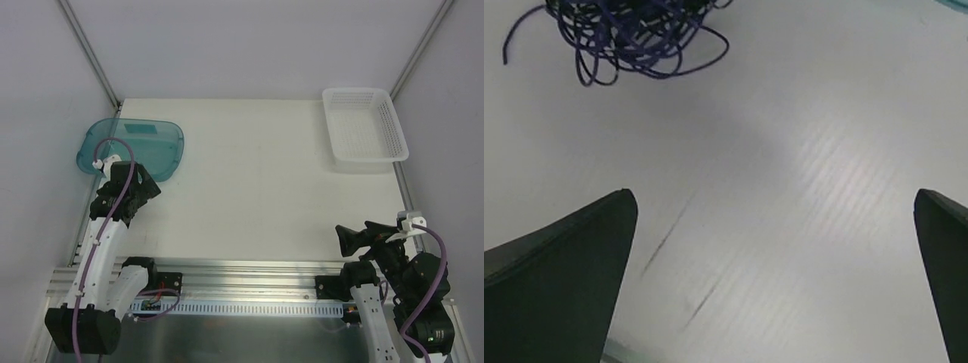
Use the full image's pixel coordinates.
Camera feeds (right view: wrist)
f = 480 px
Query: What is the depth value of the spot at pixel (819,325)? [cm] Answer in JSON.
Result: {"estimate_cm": 30}
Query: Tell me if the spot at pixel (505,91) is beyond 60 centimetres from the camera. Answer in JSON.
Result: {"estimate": false}
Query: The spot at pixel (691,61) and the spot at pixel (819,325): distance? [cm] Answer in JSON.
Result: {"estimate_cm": 18}
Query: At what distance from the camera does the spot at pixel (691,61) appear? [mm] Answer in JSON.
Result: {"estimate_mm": 268}
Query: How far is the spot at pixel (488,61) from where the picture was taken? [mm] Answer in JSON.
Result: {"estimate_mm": 266}
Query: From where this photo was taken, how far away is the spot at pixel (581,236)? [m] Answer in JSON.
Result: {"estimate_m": 0.11}
